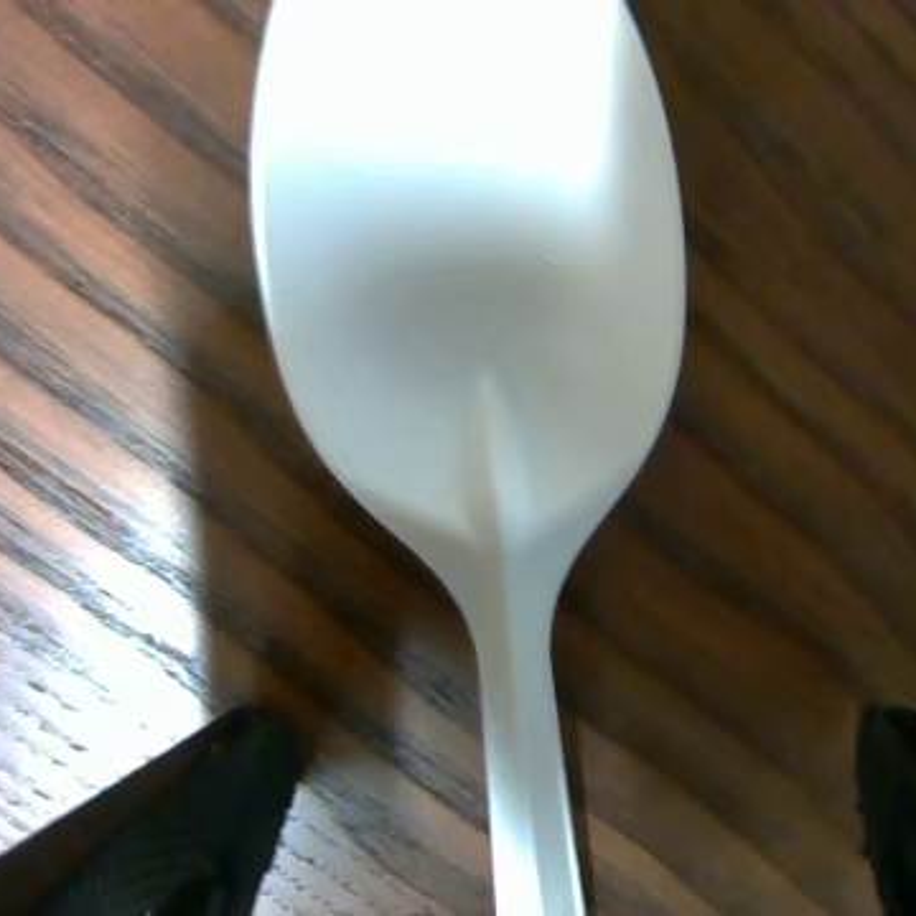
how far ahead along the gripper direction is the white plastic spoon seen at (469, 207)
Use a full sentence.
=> The fingertips would come level with the white plastic spoon seen at (469, 207) after a forward move of 0.007 metres.
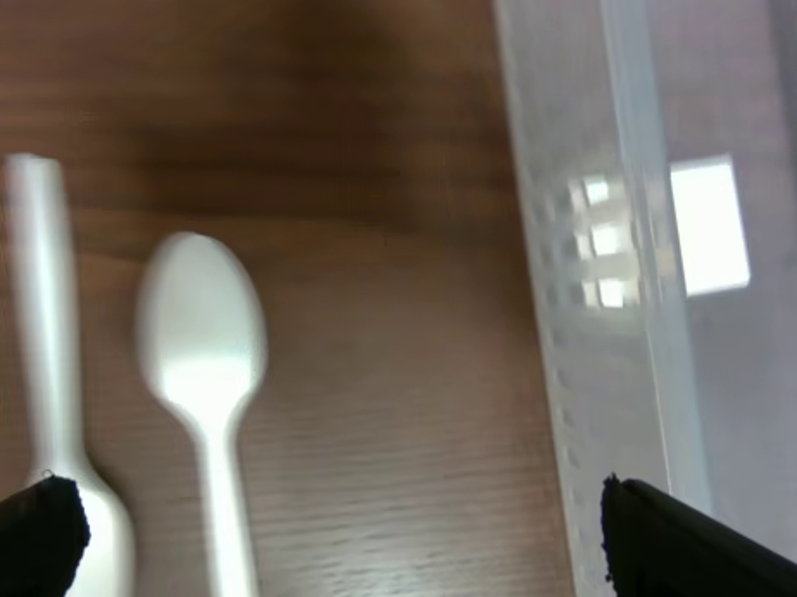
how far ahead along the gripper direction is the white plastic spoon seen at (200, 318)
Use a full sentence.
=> The fingertips would come level with the white plastic spoon seen at (200, 318) after a forward move of 0.097 metres.
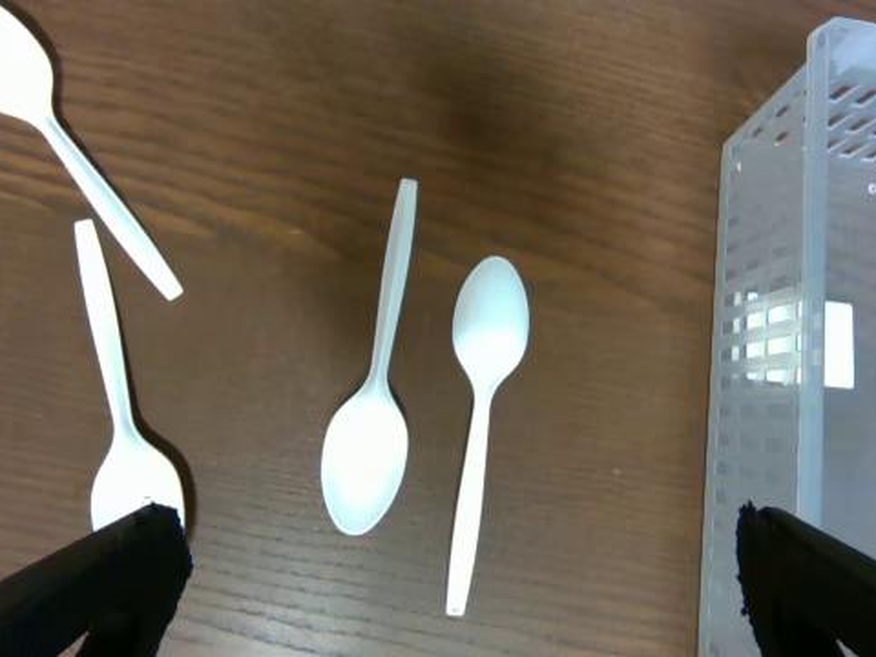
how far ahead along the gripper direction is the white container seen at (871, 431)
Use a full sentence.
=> The fingertips would come level with the white container seen at (871, 431) after a forward move of 0.183 metres.
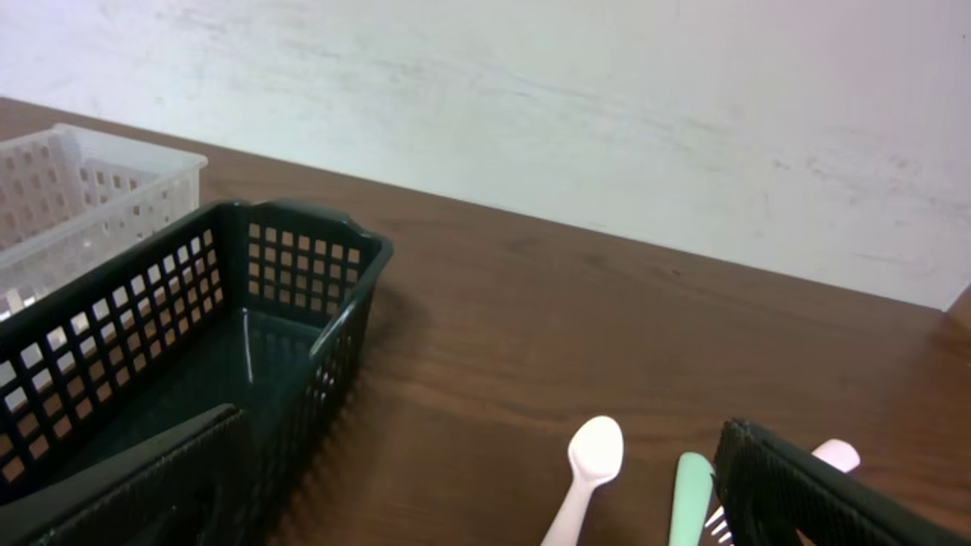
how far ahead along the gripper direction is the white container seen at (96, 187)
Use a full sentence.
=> The fingertips would come level with the white container seen at (96, 187) after a forward move of 0.305 metres.
